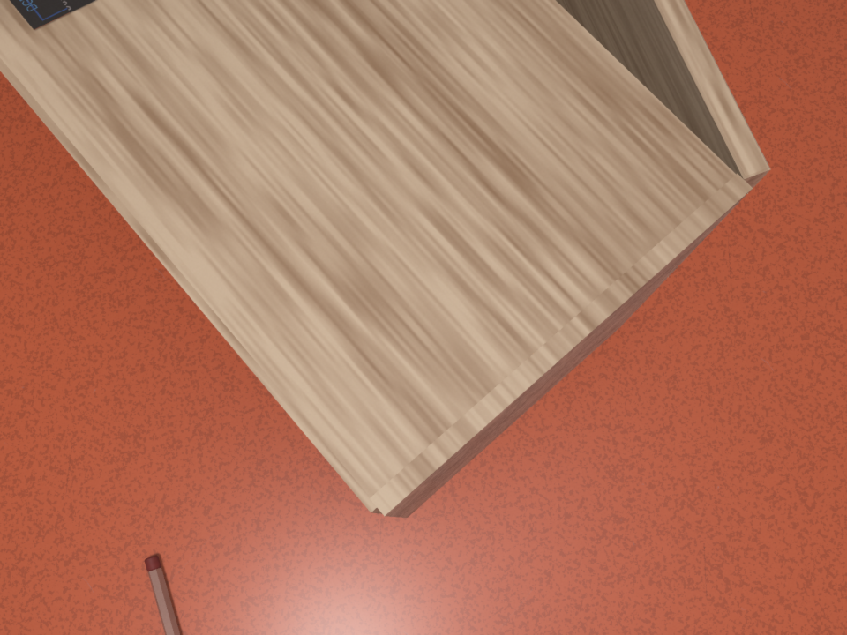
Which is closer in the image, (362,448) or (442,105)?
(362,448)

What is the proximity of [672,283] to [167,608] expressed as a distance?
465 mm

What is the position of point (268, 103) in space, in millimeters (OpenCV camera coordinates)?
(-75, -103, 413)

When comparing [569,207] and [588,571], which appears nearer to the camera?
[569,207]

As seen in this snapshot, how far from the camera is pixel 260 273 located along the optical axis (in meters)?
0.393

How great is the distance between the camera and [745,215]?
2.315 ft

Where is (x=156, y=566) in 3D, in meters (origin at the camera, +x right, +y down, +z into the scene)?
(-0.200, 0.186, 0.639)

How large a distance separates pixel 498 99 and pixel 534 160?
35 millimetres

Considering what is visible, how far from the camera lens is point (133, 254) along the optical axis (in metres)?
0.706

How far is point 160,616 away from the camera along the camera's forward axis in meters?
0.634

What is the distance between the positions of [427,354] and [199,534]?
0.354 meters

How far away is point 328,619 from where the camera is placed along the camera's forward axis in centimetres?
63.7

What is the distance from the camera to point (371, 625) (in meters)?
0.636

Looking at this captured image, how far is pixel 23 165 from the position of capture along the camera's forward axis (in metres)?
0.726

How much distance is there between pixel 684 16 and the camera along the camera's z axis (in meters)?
0.420

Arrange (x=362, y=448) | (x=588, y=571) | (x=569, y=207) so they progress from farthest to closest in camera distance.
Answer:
(x=588, y=571)
(x=569, y=207)
(x=362, y=448)

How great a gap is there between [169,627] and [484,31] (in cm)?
47.6

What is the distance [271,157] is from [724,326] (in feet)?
1.402

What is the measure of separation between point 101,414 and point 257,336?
34.7 cm

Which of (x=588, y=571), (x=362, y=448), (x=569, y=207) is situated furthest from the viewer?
(x=588, y=571)

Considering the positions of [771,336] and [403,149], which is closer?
[403,149]

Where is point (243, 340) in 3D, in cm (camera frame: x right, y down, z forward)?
(-8.1, 1.1, 38.6)

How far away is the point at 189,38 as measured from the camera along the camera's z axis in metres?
0.421
